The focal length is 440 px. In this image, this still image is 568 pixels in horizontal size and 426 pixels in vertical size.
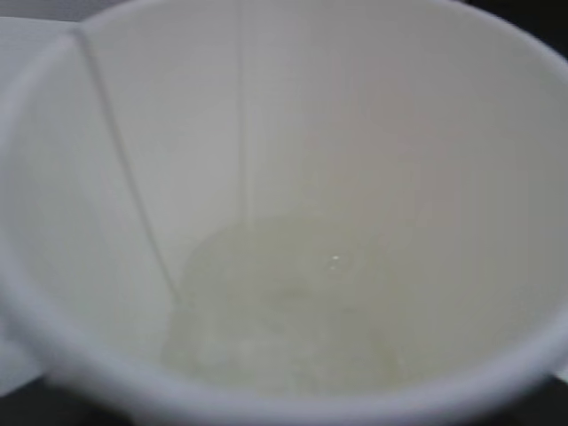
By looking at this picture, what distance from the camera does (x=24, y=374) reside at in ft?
0.65
